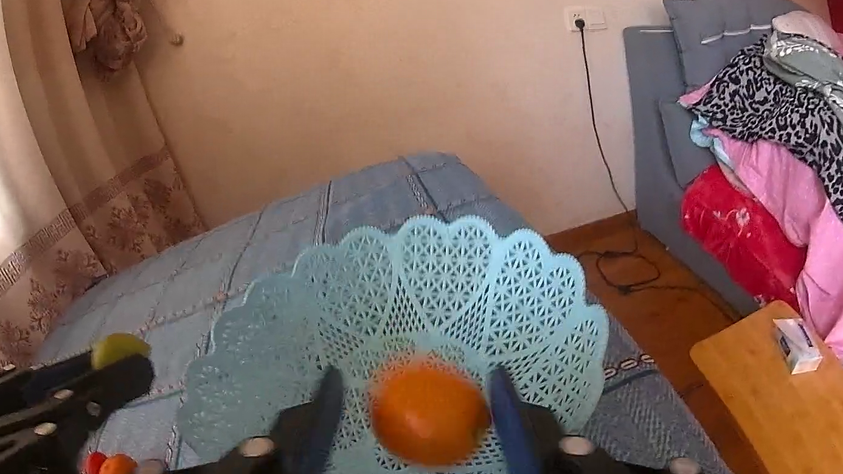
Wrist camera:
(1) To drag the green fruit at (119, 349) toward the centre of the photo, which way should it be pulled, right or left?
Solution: Right.
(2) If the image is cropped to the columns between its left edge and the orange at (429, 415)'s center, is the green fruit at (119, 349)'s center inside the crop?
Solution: Yes.
